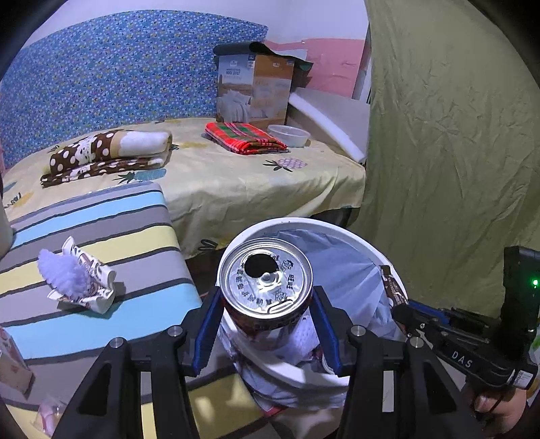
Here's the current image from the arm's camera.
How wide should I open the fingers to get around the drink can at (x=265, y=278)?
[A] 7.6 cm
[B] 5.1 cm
B
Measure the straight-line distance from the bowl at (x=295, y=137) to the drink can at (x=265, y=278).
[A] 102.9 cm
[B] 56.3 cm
A
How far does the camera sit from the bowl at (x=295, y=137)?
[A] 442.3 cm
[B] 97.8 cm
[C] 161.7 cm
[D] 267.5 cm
B
